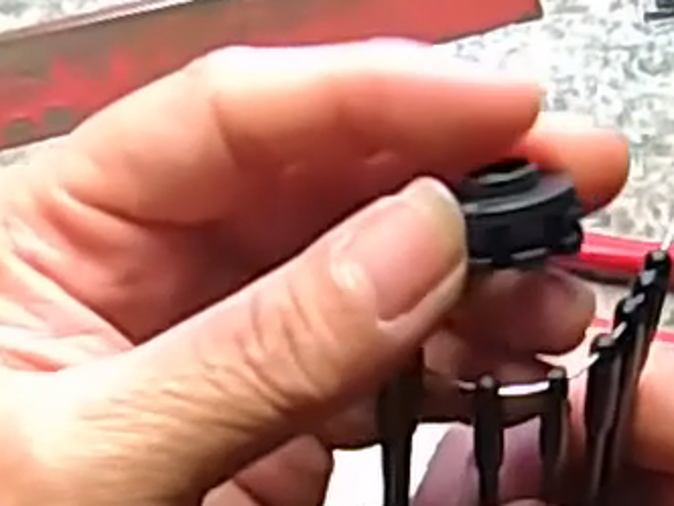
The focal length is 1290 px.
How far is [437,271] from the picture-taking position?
156mm

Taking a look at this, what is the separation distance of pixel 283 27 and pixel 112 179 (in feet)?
0.97

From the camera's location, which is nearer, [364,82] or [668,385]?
[364,82]

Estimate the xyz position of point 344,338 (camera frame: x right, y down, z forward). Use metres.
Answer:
(0.001, 0.010, 0.157)

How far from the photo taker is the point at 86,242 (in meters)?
0.18

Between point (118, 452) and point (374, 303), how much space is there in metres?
0.03

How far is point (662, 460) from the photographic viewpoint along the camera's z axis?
21.0cm

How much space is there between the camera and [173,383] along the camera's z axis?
0.505 ft

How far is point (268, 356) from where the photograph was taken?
0.511 feet

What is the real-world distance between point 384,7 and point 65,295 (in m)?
0.31

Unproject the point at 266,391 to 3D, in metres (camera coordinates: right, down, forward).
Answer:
(-0.008, 0.016, 0.155)

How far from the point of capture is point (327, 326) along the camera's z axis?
0.16m

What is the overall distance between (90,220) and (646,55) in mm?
331

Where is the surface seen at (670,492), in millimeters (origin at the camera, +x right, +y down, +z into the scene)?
(57, 41, 216)

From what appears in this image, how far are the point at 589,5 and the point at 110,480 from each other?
36.9 centimetres

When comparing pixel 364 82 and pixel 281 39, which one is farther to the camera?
pixel 281 39

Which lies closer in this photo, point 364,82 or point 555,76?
point 364,82

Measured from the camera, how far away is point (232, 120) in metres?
0.17

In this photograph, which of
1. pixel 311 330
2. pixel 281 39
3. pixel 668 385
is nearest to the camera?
pixel 311 330

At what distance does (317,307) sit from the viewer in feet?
0.52

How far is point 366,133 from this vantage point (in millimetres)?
163

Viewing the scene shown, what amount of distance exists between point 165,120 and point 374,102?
1.15 inches

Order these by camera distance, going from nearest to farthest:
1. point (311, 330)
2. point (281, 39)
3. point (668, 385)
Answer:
point (311, 330)
point (668, 385)
point (281, 39)
